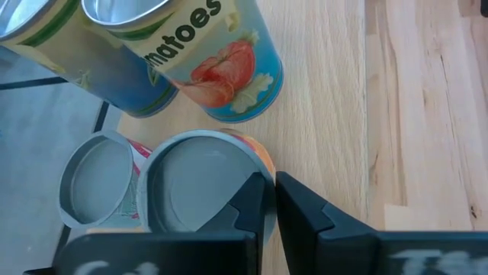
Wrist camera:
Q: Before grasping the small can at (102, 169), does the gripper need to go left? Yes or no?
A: Yes
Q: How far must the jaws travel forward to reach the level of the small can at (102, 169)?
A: 4.9 cm
